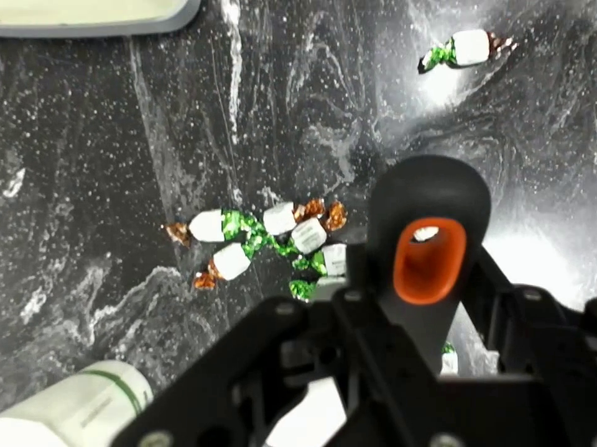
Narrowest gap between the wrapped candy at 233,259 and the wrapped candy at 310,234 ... 15 millimeters
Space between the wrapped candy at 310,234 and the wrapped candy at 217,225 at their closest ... 19 millimeters
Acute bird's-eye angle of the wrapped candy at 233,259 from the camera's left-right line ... 42°
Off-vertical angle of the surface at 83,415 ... 7°
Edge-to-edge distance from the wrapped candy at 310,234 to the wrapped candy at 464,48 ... 105 millimeters
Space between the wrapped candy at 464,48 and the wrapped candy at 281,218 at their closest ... 110 millimeters
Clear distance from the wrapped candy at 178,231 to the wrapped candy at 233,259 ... 18 millimeters
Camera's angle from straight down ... 8°
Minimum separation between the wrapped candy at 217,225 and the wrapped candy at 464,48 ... 153 millimeters
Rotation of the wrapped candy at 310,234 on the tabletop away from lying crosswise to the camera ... 31°
